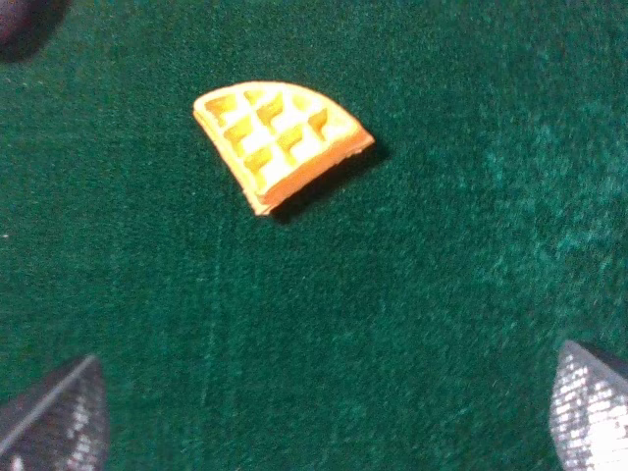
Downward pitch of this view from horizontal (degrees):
78
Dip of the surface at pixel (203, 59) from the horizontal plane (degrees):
0
